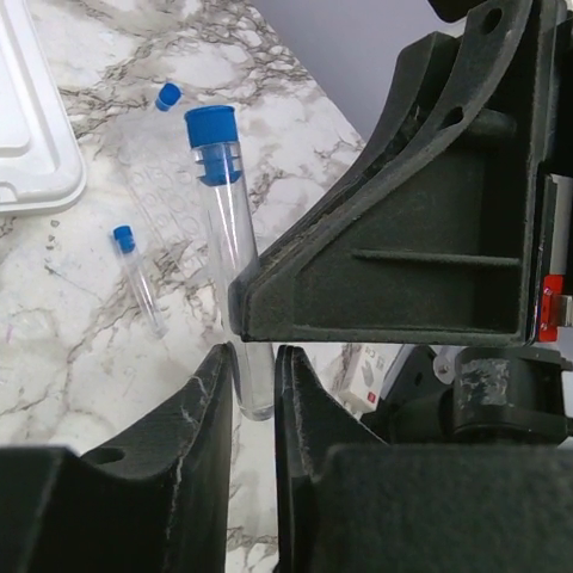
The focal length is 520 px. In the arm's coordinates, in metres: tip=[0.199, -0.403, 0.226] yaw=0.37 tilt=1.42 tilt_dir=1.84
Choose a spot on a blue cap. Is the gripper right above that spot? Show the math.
Blue cap: at (121, 233)
Going straight down, the gripper lands at: (260, 358)
Error right in the picture ≈ 0.000 m
Error up in the picture ≈ 0.163 m
Picture right, in the arm's axes = (cos(yaw), sin(yaw)) = (cos(0.37), sin(0.37)) = (0.932, 0.362)
Picture up, in the arm's axes = (-sin(yaw), cos(yaw)) = (-0.362, 0.932)
Move = error right * picture right + error up * picture up = 0.000 * (0.932, 0.362) + 0.163 * (-0.362, 0.932) = (-0.059, 0.152) m
Goal = tip + move = (0.199, -0.403) + (-0.059, 0.152) = (0.140, -0.251) m
Length of the move = sqrt((-0.059)^2 + 0.152^2) = 0.163 m
Lined up (within 0.02 m)? 0.163 >= 0.02, so no
